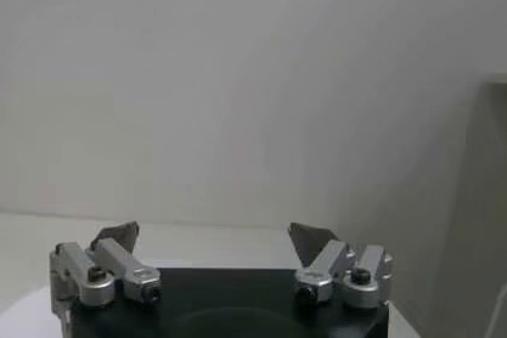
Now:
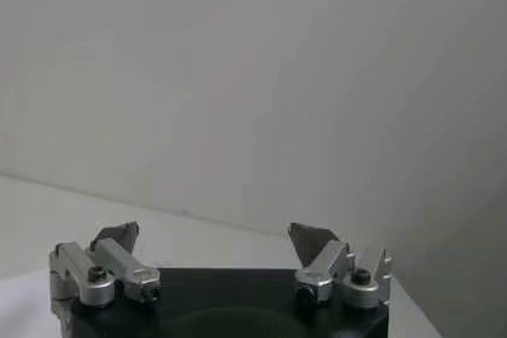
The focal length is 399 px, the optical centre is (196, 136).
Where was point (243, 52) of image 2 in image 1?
[203, 90]
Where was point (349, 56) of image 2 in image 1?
[283, 82]
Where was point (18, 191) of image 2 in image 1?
[43, 224]
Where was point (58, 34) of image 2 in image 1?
[58, 96]
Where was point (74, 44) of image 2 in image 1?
[71, 102]
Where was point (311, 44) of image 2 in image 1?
[254, 77]
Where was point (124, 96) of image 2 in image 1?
[116, 137]
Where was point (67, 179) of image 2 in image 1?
[79, 209]
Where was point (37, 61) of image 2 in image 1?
[43, 119]
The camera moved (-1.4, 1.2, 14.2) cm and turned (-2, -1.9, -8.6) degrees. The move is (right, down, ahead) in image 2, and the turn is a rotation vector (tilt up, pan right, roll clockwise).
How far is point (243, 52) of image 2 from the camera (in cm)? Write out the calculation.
In image 1: (203, 90)
Lens distortion: small
Corrected for the turn = (203, 90) rotated by (2, 1.9, 8.6) degrees = (224, 78)
Parallax in y = 78 - 52 = 26 px
Pixels from centre = 78 - 136 = -58 px
Depth = (focal length * move down - pixels from centre * move ahead) / parallax = (399 * 1.2 - (-58) * 14.2) / 26 = (478.8 - (-823.6)) / 26 = 1302.4 / 26 = 50.1 cm
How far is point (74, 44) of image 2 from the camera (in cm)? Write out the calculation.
In image 1: (71, 102)
Lens distortion: small
Corrected for the turn = (71, 102) rotated by (2, 1.9, 8.6) degrees = (92, 71)
Parallax in y = 71 - 44 = 27 px
Pixels from centre = 71 - 136 = -65 px
Depth = (focal length * move down - pixels from centre * move ahead) / parallax = (399 * 1.2 - (-65) * 14.2) / 27 = (478.8 - (-923)) / 27 = 1401.8 / 27 = 51.9 cm
